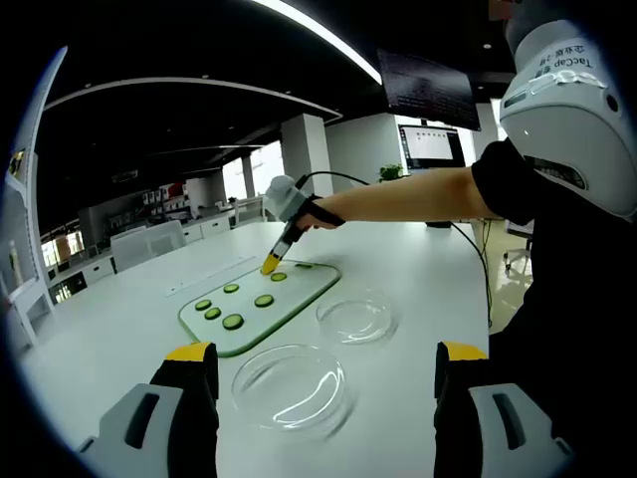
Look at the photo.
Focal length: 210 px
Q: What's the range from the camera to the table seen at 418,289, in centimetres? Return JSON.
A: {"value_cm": 31.1}
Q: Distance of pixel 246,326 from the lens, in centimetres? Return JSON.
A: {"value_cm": 26.5}
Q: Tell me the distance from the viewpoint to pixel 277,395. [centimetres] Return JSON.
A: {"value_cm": 15.9}
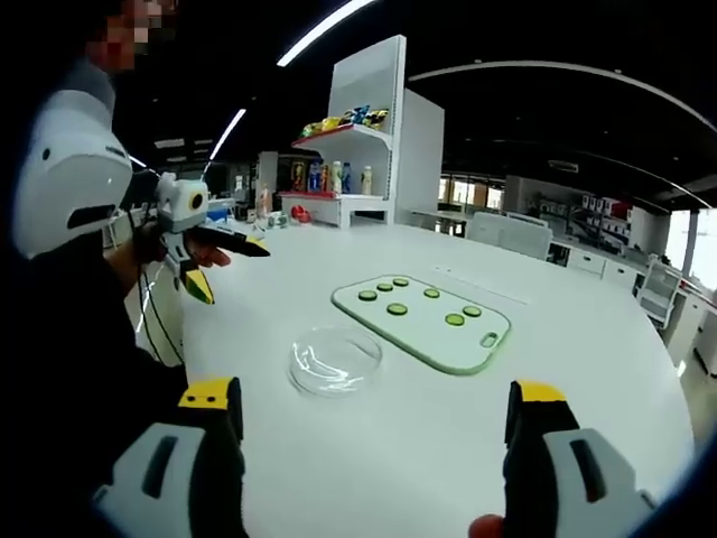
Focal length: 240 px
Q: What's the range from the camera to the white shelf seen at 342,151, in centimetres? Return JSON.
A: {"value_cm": 149.3}
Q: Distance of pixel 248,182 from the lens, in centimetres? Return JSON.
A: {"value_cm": 584.3}
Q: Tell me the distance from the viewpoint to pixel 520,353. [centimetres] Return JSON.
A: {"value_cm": 28.2}
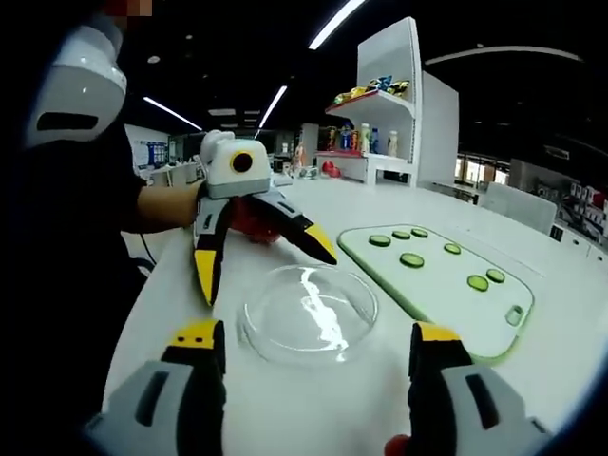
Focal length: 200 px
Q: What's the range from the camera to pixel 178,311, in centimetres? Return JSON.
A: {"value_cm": 13.8}
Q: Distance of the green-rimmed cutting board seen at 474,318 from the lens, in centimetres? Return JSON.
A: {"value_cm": 12.9}
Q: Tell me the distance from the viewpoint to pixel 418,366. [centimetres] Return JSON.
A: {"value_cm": 6.5}
